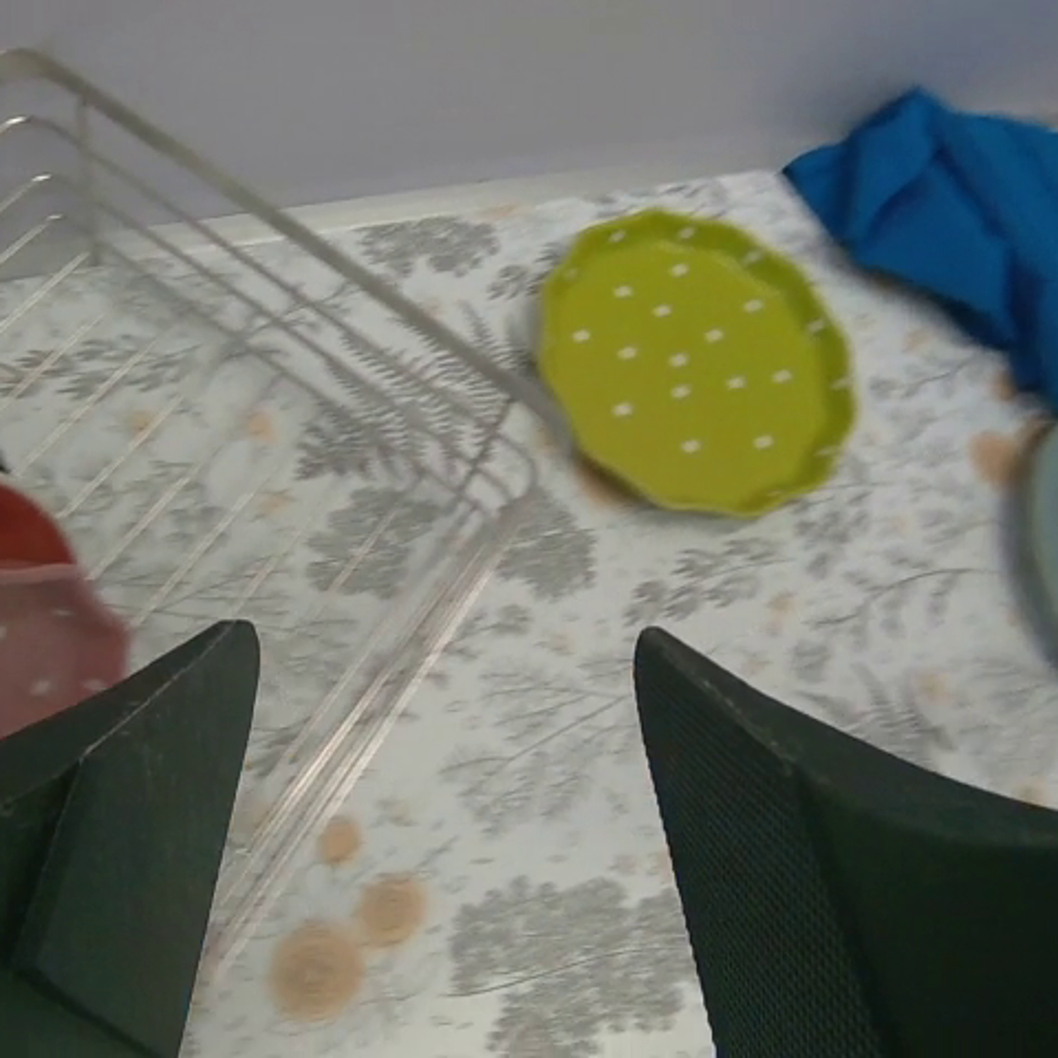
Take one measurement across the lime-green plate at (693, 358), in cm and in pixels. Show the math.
Physical span ≈ 19.0 cm
Opposite edges: (559, 271), (836, 460)
Span in pixels = sqrt((836 - 559)^2 + (460 - 271)^2) = 335 px
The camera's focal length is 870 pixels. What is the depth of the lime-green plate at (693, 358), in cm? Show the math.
Distance = focal length * physical span / span in pixels = 870 * 19.0 / 335 = 49.3 cm
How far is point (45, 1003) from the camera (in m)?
0.075
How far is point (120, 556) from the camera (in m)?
0.412
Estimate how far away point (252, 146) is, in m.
0.449
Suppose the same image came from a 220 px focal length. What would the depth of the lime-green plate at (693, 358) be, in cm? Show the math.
Distance = focal length * physical span / span in pixels = 220 * 19.0 / 335 = 12.5 cm
